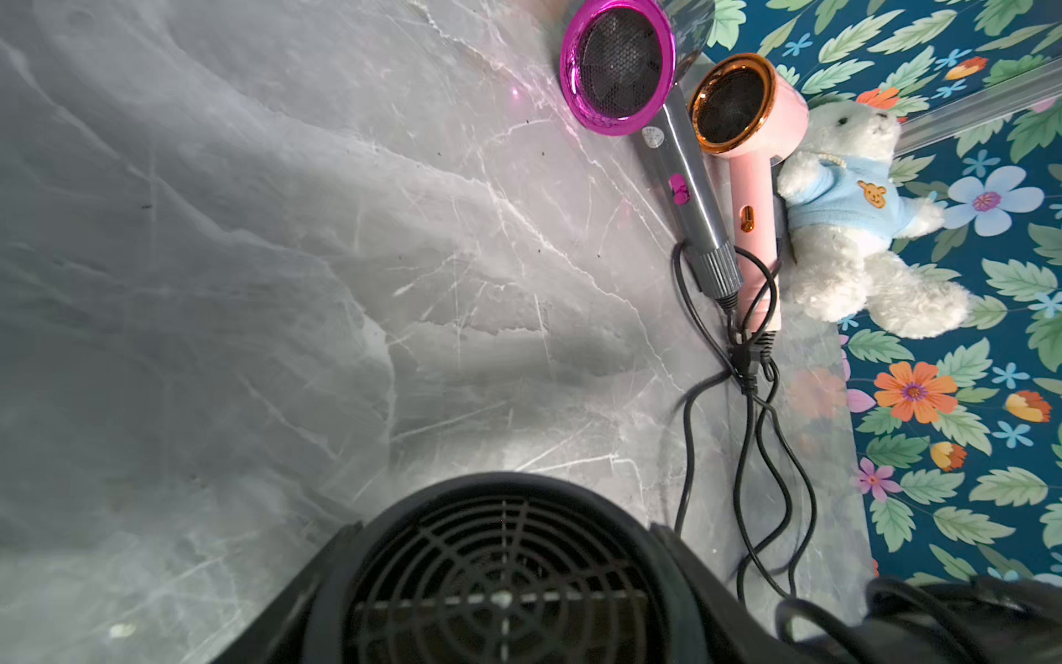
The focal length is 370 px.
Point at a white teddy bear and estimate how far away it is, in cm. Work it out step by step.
Pixel: (849, 213)
Endpoints: (820, 105), (892, 333)
Size in pixels = sqrt((892 - 820)**2 + (333 - 105)**2) = 239 px
True size ~ 28.1 cm
Depth = focal length * true size / size in pixels = 370 * 28.1 / 239 = 43.5 cm
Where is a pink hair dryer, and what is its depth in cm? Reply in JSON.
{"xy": [746, 109], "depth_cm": 32.8}
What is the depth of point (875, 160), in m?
0.450
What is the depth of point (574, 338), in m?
0.241
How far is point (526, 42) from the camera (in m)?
0.250
